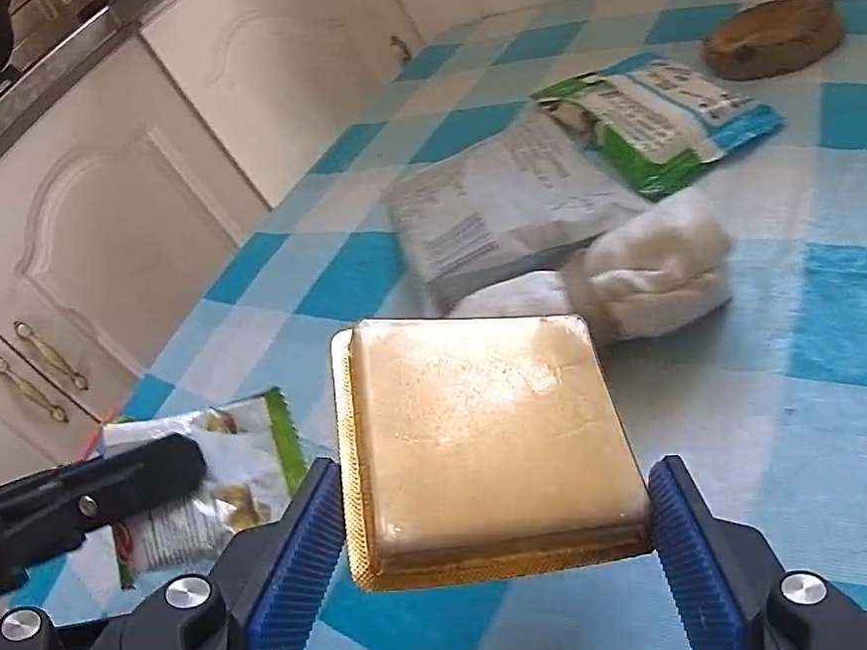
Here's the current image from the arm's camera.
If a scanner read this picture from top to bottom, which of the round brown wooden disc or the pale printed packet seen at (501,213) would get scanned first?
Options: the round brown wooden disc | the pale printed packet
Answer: the round brown wooden disc
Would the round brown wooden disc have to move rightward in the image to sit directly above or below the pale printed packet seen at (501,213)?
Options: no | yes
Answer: no
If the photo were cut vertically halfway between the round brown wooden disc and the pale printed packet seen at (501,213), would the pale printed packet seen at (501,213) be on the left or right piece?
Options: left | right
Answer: left
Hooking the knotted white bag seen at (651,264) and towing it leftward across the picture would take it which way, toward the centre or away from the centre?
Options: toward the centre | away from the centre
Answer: toward the centre
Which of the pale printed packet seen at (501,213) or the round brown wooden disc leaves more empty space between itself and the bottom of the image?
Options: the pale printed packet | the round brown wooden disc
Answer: the round brown wooden disc
